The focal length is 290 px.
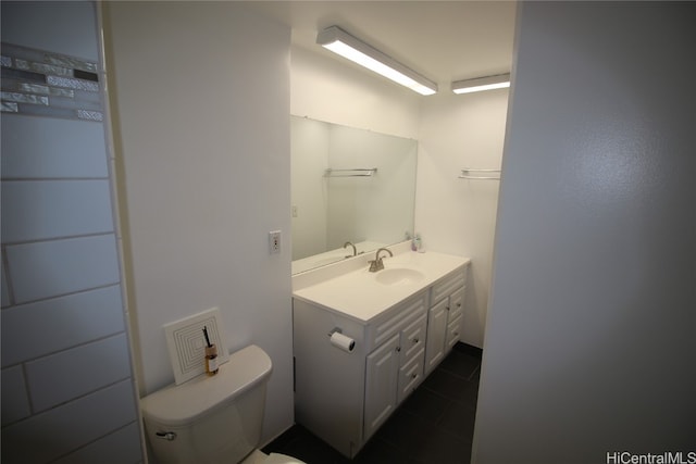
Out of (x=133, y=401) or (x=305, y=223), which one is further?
(x=305, y=223)

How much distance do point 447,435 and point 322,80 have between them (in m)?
2.40

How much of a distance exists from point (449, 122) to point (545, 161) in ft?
6.95

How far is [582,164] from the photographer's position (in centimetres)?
68

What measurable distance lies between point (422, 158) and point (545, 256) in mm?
2239

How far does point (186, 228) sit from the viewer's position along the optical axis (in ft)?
4.09

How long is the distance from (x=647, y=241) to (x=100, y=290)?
4.07 feet

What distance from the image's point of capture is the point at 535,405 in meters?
0.80

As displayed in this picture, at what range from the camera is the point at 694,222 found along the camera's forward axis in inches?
22.9

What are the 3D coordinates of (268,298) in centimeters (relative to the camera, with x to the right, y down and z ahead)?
(-44, 37, 162)

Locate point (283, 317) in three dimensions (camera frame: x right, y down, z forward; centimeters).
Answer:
(-38, 51, 172)

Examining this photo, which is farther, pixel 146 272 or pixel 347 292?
pixel 347 292

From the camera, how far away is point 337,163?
226 cm

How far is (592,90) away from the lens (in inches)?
25.7

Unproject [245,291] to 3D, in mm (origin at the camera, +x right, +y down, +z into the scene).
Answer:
(-524, 305, 1494)

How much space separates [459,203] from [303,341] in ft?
5.91

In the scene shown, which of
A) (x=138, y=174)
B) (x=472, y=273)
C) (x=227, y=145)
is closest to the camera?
(x=138, y=174)

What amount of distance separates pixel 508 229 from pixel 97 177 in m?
1.02

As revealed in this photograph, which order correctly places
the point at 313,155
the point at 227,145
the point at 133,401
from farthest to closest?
the point at 313,155 → the point at 227,145 → the point at 133,401

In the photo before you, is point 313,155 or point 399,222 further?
point 399,222

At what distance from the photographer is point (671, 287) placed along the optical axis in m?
0.61

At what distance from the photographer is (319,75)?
73.7 inches

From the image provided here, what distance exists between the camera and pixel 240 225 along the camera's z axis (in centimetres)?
144
